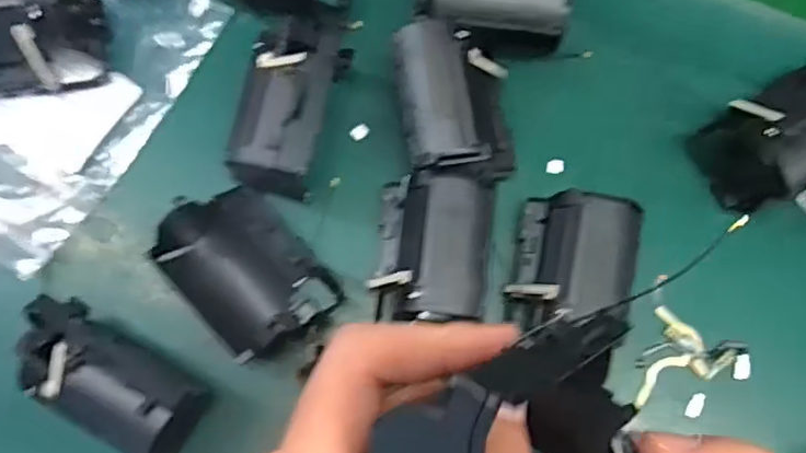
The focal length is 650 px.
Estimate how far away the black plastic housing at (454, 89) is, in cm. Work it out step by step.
Endpoints: (433, 18), (464, 165)
Real size ≈ 6.8 cm
Size in the image = √((464 - 433)² + (165 - 18)²) = 150 px
Depth = focal length · real size / size in the image = 650 · 6.8 / 150 = 29.5 cm
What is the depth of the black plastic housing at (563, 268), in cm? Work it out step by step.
Endpoints: (572, 189), (573, 315)
Real size ≈ 5.7 cm
Size in the image = √((573 - 572)² + (315 - 189)²) = 126 px
Depth = focal length · real size / size in the image = 650 · 5.7 / 126 = 29.4 cm
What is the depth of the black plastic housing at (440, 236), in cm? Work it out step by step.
Endpoints: (432, 170), (432, 321)
Real size ≈ 6.7 cm
Size in the image = 321 - 170 = 151 px
Depth = focal length · real size / size in the image = 650 · 6.7 / 151 = 28.8 cm
